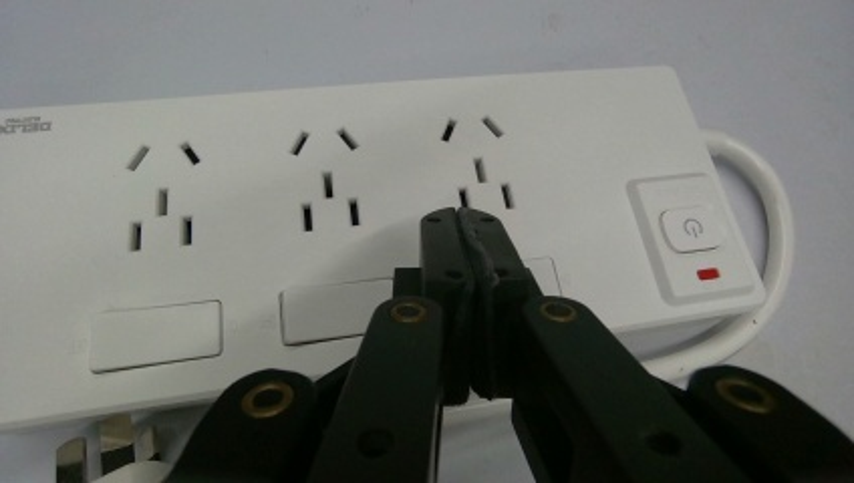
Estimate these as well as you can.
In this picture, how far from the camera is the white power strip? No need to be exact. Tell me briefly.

Along the camera's viewing axis, the white power strip is 4 inches out.

